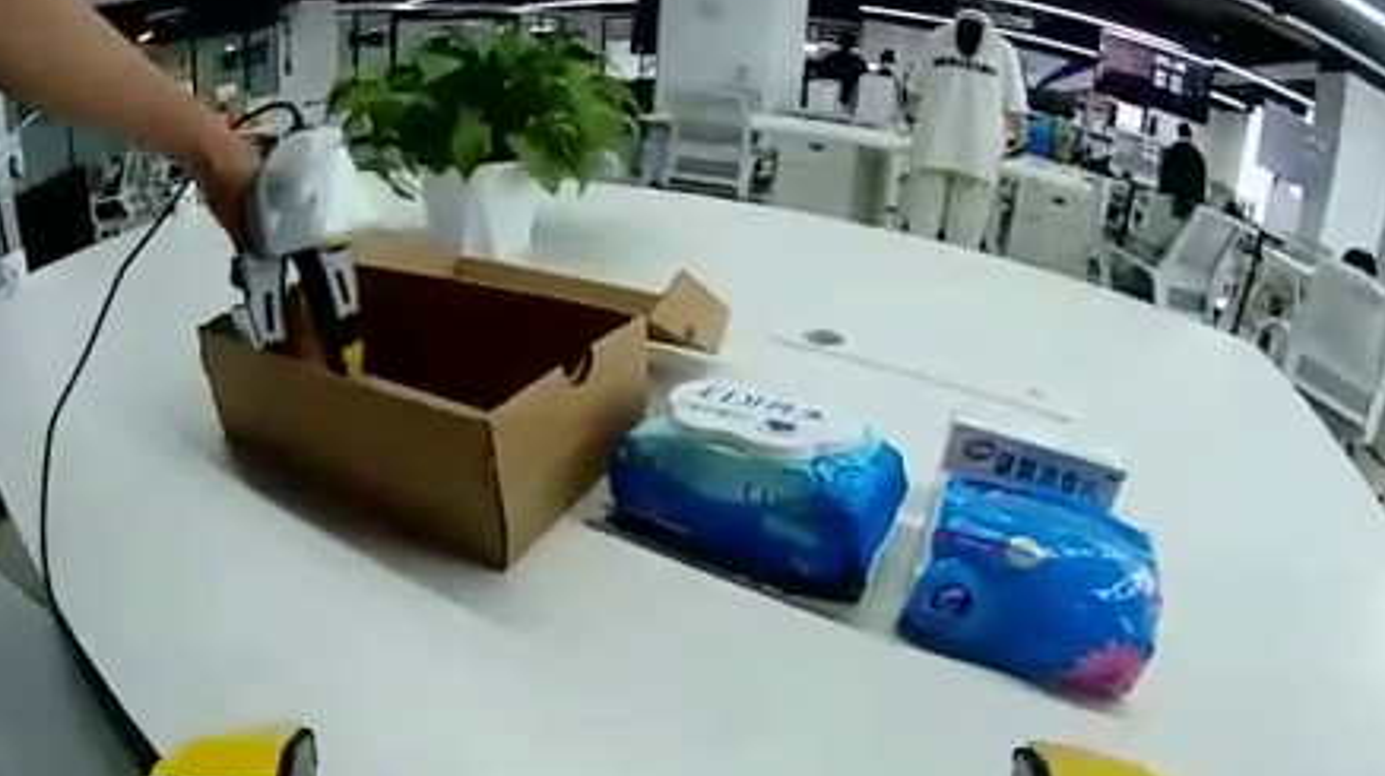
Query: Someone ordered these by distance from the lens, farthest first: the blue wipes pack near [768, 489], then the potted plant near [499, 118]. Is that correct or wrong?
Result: wrong
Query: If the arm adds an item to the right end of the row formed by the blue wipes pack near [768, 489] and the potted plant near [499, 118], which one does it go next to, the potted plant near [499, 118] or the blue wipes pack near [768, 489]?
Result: the blue wipes pack
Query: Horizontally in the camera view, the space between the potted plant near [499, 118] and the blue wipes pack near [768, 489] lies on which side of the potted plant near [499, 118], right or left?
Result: right
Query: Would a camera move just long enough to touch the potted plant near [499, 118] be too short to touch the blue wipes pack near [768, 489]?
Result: no
